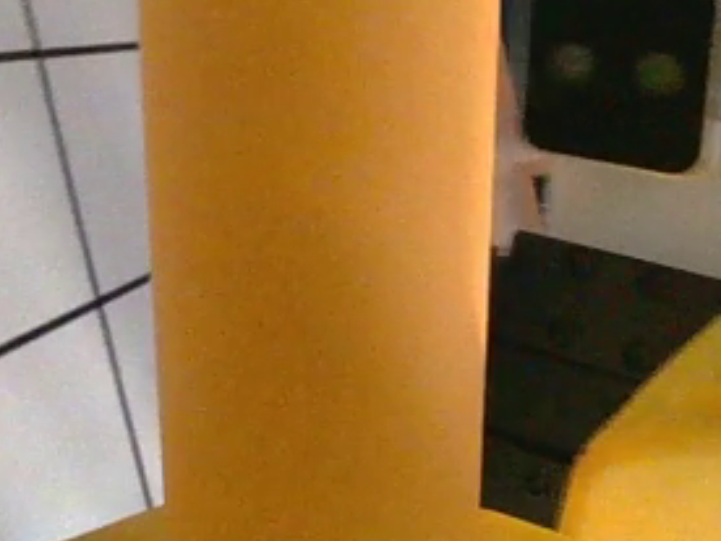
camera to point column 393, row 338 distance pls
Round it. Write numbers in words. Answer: Six centimetres.
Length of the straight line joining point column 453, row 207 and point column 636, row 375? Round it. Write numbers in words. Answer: Sixteen centimetres.
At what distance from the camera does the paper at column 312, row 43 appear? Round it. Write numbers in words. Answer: Five centimetres.
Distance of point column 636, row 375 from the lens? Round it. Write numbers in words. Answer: Twenty-one centimetres.
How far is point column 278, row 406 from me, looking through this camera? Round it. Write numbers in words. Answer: Six centimetres.
